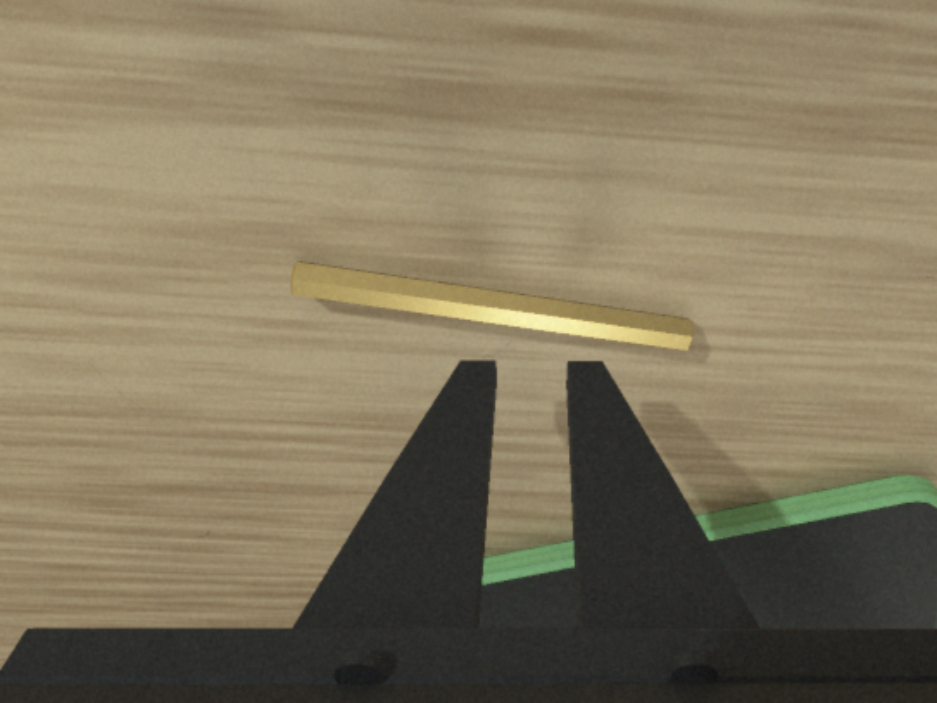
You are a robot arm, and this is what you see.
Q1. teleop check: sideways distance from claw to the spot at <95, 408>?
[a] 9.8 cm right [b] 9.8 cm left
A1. [b]

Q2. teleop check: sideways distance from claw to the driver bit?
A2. 0.8 cm left

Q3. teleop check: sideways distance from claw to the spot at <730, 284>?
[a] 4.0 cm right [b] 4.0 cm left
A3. [a]

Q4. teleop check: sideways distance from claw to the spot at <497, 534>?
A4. 1.0 cm left

